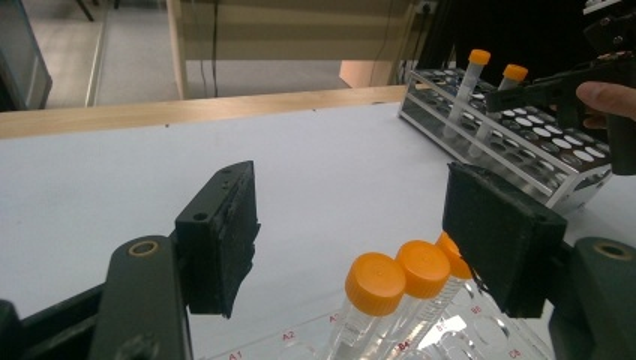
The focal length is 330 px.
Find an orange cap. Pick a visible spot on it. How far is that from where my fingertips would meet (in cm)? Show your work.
Where the fingertips would meet: pixel (346, 185), depth: about 11.2 cm
Orange cap: pixel (377, 281), depth: about 11.5 cm
Forward = object depth - fingertip depth = 11.5 - 11.2 = 0.3 cm
Right of the fingertips: about 1.1 cm
Down from the fingertips: about 3.4 cm
Straight-line distance = sqrt(forward^2 + right^2 + down^2) = sqrt(0.3^2 + 1.1^2 + 3.4^2) = 3.6 cm
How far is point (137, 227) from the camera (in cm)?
26.9
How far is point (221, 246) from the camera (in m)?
0.069
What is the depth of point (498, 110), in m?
0.344
